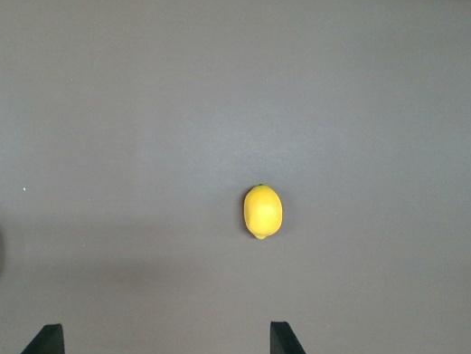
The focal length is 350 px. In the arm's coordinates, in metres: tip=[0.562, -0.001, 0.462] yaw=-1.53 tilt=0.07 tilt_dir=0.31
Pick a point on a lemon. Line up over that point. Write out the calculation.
Lemon: pixel (263, 206)
Going straight down, the gripper lands at: (186, 222)
Offset right in the picture: about 0.124 m
Offset up in the picture: about 0.031 m
Picture right, in the arm's axes = (cos(yaw), sin(yaw)) = (cos(-1.53), sin(-1.53)) = (0.041, -0.999)
Picture up, in the arm's axes = (-sin(yaw), cos(yaw)) = (0.999, 0.041)
Move = offset right * picture right + offset up * picture up = 0.124 * (0.041, -0.999) + 0.031 * (0.999, 0.041) = (0.036, -0.123) m
New position = tip + move = (0.562, -0.001) + (0.036, -0.123) = (0.598, -0.124) m
Length of the move = sqrt(0.036^2 + (-0.123)^2) = 0.128 m
Lined up before the move (within 0.02 m)? 0.128 >= 0.02, so no
